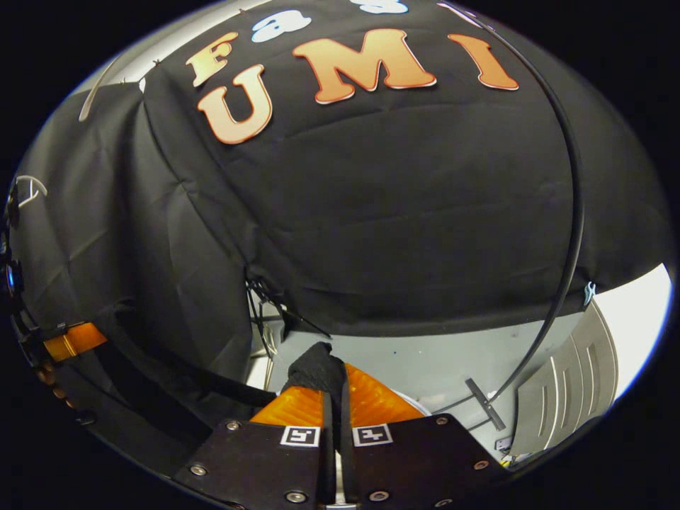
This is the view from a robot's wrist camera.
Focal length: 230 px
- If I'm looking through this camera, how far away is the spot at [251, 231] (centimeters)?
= 89.8
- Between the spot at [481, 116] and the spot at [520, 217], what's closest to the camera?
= spot at [481, 116]
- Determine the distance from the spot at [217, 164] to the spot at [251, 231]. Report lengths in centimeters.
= 37.9
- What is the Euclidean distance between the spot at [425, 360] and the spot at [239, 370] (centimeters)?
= 79.1
